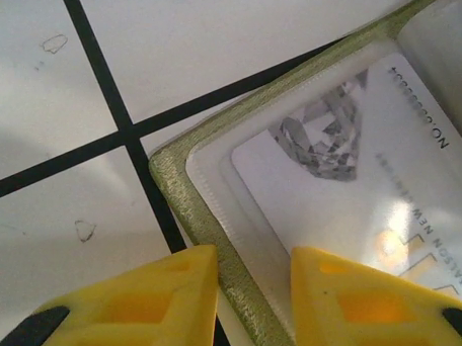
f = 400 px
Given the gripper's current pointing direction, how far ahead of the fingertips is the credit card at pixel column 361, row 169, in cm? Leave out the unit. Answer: 1.5
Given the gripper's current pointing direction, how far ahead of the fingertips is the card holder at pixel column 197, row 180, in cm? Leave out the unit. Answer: 1.2
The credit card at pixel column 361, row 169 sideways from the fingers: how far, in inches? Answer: right: 1.1
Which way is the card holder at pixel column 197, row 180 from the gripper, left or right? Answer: left
